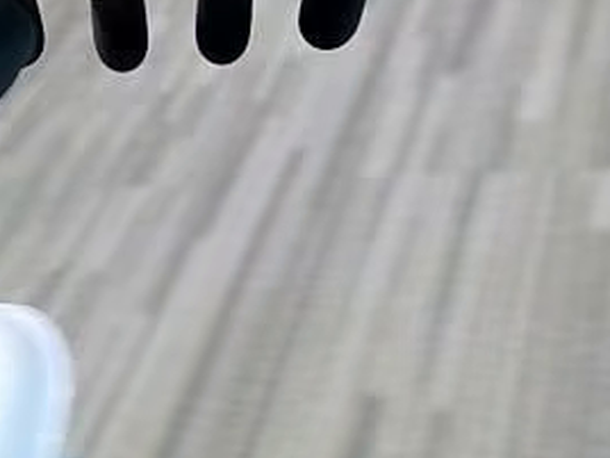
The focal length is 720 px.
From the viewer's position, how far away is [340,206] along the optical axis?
86.1cm

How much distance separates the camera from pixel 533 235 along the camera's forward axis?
2.357ft

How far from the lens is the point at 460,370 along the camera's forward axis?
0.664 m

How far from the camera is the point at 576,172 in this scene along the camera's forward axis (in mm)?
741

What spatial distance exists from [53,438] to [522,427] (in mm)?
516

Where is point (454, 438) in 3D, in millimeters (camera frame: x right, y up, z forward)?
(118, -170, 632)

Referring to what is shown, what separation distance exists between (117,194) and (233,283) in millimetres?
339

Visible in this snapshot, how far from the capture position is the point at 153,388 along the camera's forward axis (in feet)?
2.685

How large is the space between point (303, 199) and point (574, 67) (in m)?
0.331

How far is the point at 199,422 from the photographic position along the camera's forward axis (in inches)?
29.88

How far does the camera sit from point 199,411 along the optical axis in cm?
76.8

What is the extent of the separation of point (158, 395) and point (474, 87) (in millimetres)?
512

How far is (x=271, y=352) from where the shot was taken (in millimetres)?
775

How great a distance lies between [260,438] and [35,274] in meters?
0.536

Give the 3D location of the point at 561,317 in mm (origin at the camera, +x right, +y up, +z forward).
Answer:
(211, -73, 656)

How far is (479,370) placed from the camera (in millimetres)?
658

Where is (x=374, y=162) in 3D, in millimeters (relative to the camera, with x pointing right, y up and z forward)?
(80, 80, 875)

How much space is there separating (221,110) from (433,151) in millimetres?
388
